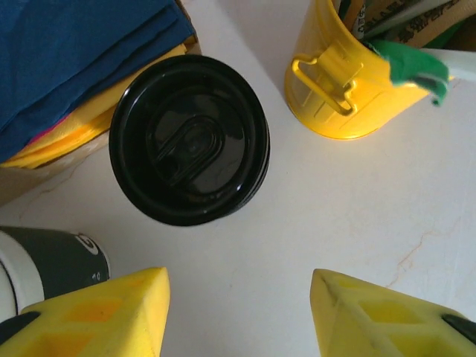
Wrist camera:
what depth is the black lid at
A) 6.7 in B) 2.7 in C) 10.6 in D) 4.3 in
Answer:
A)
Tell me the width of the black lid in the real world.
A) 6.5 in B) 3.5 in
Answer:
B)
